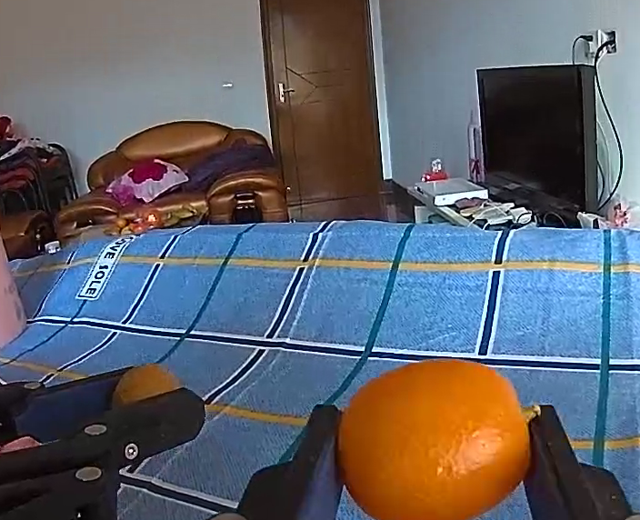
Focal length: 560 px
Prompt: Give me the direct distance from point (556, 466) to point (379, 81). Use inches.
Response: 181.8 inches

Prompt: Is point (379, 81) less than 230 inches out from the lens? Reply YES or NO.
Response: YES

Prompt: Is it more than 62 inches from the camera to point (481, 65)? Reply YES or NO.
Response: YES

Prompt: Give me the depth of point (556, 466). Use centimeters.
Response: 8.5 centimeters

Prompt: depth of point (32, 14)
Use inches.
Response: 149.9 inches

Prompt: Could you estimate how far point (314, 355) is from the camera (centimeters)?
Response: 38.0 centimeters

